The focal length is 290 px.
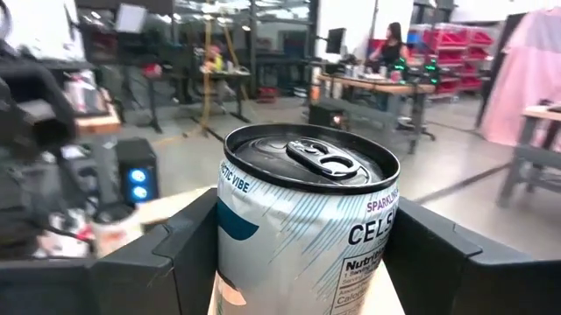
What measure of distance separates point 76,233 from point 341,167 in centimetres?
61.2

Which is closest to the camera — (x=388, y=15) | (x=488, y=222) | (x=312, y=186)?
(x=312, y=186)

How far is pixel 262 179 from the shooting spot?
0.070 m

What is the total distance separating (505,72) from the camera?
3.535 m

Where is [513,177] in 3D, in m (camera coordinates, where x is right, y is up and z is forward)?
(1.900, -0.186, 2.280)

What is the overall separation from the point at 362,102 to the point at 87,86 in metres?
2.875

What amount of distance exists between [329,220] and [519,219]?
279.4 centimetres

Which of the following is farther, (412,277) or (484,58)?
(484,58)

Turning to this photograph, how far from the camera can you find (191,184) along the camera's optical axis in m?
2.520

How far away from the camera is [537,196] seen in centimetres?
245.3

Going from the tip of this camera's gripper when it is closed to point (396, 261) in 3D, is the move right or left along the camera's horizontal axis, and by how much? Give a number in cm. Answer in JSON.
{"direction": "right", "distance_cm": 2.6}

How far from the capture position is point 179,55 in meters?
3.719

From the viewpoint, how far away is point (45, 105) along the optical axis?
7.82 inches

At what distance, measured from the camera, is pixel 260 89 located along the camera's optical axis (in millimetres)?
5318

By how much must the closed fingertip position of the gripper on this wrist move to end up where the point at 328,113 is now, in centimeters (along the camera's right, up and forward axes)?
(58.0, 51.1, 330.0)

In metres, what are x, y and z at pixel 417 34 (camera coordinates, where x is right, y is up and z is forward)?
(2.357, 2.036, 4.790)

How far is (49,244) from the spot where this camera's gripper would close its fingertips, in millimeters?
531

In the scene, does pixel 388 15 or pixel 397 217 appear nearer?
pixel 397 217

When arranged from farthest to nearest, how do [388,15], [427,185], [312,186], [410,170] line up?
[388,15] → [410,170] → [427,185] → [312,186]

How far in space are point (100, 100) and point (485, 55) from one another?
21.355 ft

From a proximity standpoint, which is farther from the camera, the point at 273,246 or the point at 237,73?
the point at 237,73

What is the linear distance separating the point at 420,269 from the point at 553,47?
4.506 metres

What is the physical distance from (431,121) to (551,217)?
296.7 cm

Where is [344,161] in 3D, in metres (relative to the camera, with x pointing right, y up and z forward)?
(0.020, -0.002, 0.087)

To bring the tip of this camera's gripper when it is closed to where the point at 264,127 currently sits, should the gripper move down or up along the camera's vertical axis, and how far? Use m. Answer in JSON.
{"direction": "up", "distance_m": 0.028}

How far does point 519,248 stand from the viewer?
71.50 inches

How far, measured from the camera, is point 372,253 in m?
0.076
